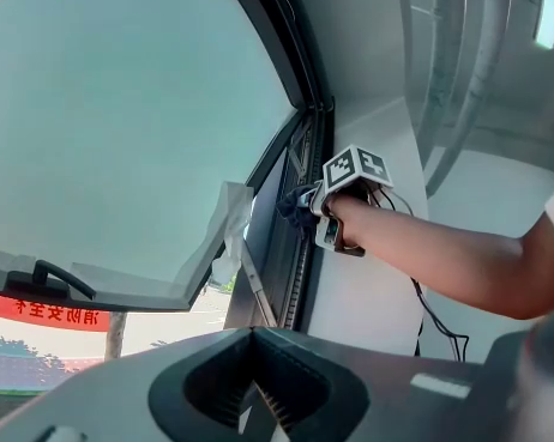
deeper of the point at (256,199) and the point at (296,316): point at (256,199)
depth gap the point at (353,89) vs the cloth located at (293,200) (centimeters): 16
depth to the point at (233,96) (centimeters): 41
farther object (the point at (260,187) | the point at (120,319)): point at (120,319)
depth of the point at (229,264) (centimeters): 44
